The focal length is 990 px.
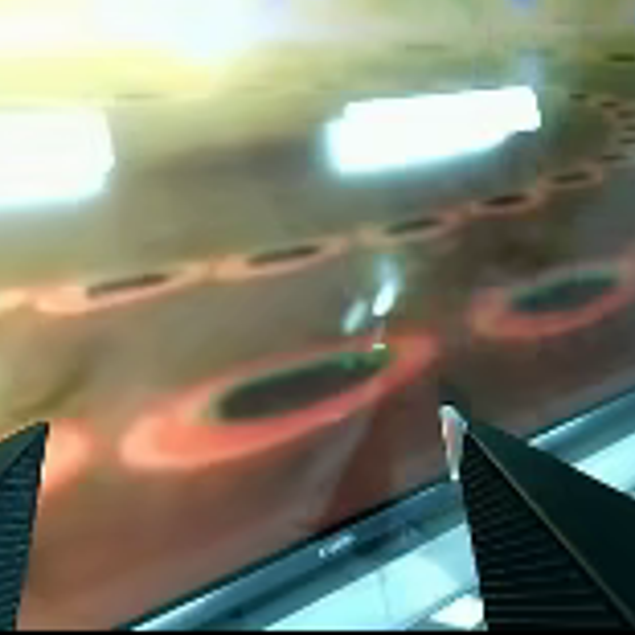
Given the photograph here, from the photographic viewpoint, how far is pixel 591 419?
2.528 feet

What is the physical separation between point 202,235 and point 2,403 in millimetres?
145

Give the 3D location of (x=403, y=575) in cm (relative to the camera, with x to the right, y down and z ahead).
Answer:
(5.1, 15.5, 59.6)

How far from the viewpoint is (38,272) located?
1.544ft

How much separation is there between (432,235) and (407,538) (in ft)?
0.649

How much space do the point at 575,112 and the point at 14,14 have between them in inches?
18.72

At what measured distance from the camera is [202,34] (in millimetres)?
547

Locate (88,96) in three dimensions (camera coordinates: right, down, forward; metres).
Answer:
(-0.117, -0.113, 0.495)

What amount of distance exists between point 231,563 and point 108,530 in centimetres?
7.8

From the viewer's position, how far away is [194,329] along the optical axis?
53.0cm

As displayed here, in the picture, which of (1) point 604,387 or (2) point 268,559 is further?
(1) point 604,387

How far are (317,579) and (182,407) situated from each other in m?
0.131

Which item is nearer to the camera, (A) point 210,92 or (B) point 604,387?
(A) point 210,92

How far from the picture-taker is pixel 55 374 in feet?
1.551

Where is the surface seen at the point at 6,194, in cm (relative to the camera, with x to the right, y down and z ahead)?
(-14.9, -5.9, 46.2)

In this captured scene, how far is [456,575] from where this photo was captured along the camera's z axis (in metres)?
0.627

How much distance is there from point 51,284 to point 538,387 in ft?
1.288

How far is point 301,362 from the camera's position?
22.70 inches

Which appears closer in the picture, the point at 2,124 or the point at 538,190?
the point at 2,124

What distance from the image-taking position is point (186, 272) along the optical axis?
529 mm

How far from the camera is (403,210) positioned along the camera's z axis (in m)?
0.646
